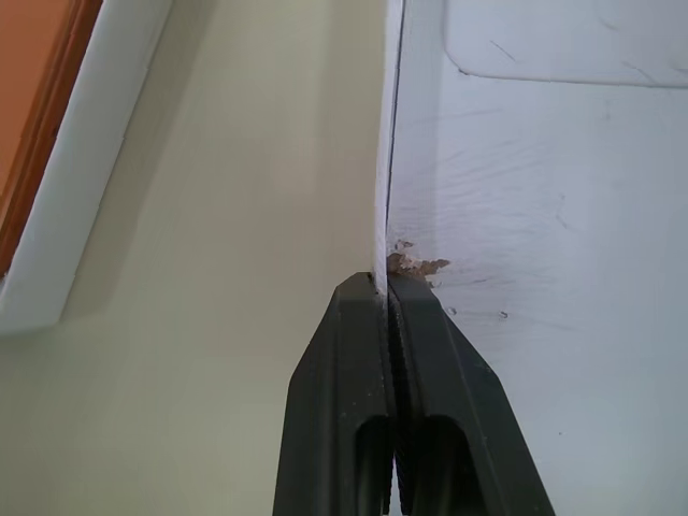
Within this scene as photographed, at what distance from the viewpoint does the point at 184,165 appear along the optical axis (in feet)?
0.377

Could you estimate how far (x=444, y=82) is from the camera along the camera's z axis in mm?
105

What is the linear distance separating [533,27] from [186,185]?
0.321ft

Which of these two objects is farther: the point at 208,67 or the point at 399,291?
the point at 208,67

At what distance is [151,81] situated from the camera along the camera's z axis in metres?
0.116

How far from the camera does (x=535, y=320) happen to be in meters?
0.102

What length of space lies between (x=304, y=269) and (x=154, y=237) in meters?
0.042

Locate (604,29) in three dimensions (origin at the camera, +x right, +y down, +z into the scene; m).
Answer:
(0.066, -0.057, 0.105)

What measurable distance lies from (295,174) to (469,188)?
4.4cm

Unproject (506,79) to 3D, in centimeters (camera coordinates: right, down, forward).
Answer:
(4.2, -4.4, 10.5)

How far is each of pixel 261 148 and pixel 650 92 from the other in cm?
9.9

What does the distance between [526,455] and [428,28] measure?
9.7 centimetres

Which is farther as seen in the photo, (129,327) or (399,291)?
(129,327)

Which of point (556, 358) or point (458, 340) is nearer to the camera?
point (458, 340)

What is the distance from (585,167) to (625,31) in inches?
1.41

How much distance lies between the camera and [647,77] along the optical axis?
104mm

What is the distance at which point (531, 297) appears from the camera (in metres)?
0.102

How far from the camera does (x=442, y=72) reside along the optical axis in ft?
0.344

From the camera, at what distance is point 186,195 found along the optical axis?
4.50 inches

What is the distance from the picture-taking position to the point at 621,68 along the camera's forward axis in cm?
10.4

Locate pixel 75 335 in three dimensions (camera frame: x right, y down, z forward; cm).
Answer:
(-7.1, 2.1, 11.4)
